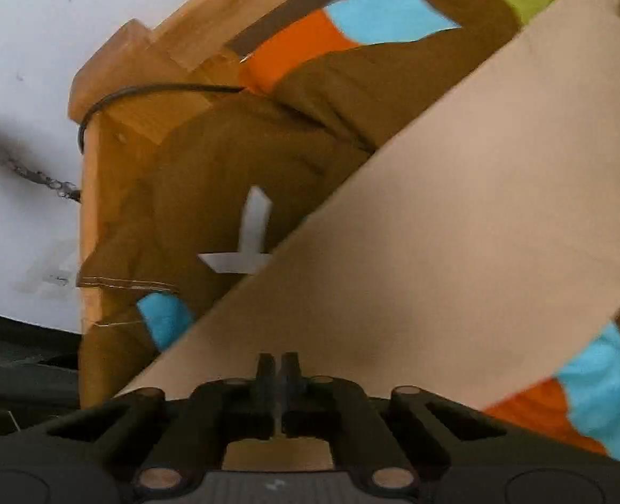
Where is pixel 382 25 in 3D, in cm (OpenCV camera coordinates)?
(5.0, -15.0, 23.1)

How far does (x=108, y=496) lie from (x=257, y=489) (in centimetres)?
2.7

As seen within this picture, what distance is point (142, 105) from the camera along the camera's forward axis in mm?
307

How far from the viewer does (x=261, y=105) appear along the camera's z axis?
226 millimetres

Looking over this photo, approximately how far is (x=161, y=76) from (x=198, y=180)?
6.19 inches

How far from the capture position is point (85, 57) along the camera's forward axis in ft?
1.124

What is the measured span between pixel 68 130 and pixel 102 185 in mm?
232

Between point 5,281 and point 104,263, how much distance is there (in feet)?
1.951

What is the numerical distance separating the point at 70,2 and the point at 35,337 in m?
0.765

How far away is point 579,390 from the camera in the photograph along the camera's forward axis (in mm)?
193

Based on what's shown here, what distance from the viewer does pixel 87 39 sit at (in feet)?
1.066

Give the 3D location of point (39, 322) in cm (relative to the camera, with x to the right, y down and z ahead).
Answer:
(-58.9, 15.1, 71.4)

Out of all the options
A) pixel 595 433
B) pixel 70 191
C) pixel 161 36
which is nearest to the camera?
pixel 595 433

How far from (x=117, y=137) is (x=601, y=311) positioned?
1.235ft

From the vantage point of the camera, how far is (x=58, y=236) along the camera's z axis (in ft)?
1.828

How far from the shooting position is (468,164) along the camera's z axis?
19.4 cm

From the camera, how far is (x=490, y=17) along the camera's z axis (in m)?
0.231

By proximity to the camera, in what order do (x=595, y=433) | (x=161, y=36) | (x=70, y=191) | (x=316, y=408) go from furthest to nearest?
(x=70, y=191)
(x=161, y=36)
(x=595, y=433)
(x=316, y=408)

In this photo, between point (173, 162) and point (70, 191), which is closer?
point (173, 162)

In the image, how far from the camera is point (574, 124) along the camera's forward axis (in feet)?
0.663

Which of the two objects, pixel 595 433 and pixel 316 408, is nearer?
pixel 316 408

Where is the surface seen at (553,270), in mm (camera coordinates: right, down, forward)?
(131, 8, 184)
